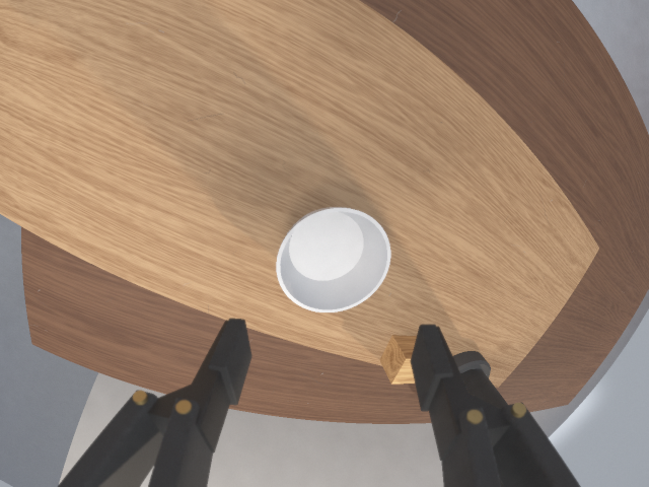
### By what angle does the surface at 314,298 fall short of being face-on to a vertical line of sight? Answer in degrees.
73

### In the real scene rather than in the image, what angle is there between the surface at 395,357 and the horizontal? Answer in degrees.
90

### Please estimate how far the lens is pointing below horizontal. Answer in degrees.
63

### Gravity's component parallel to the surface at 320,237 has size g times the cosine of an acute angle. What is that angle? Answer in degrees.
90

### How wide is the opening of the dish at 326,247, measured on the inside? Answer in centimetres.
7.0

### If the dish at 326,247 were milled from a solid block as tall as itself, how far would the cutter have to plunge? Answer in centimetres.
2.6

